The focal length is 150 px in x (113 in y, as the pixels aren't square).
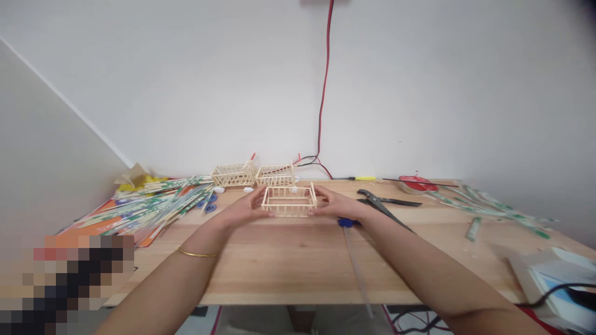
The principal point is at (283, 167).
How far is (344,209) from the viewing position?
306mm

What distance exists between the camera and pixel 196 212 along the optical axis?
0.42 meters

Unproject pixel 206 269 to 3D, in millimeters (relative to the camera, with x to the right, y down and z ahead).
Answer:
(-134, 236, 258)

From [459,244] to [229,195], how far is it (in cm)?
60.4

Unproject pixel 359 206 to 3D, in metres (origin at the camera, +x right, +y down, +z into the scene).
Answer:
(0.158, 0.106, 0.306)

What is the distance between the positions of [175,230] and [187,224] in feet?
0.09

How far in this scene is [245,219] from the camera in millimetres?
313

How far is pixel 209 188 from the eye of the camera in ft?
1.59

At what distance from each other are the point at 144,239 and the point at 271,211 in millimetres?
298

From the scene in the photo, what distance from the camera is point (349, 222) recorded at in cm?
36.2

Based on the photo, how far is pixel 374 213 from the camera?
29.4cm

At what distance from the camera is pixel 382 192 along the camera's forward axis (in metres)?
0.48

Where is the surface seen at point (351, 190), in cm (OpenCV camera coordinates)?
(23.1, 10.2, 49.5)

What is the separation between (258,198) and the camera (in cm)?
39.7

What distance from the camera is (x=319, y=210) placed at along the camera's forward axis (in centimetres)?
32.0
